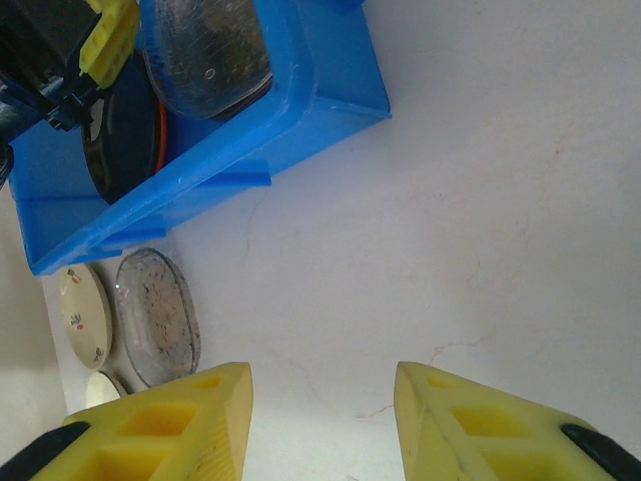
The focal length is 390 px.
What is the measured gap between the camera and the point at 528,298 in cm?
18.7

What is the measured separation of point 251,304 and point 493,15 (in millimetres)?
247

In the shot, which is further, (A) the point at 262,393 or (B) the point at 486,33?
(A) the point at 262,393

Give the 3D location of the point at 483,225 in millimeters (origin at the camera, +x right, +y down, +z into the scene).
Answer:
(82, -7, 196)

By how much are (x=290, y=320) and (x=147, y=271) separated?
0.684 ft

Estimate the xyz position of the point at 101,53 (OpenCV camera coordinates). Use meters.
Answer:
(-0.137, -0.118, 0.246)

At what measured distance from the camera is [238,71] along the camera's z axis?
0.843 feet

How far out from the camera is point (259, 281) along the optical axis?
1.008ft

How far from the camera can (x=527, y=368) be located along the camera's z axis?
191 millimetres

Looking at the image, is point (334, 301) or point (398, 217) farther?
point (334, 301)

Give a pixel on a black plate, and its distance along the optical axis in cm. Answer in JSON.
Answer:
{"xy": [125, 140], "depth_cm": 36.9}

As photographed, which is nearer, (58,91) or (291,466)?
(58,91)

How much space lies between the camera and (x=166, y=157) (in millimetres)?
356

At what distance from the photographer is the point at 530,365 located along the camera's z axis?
0.623 ft

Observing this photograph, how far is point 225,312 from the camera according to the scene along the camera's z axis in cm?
34.0

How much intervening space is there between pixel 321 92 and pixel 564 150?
0.357 feet

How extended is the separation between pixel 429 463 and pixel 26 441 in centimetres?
84.5

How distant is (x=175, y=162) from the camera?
0.188 m
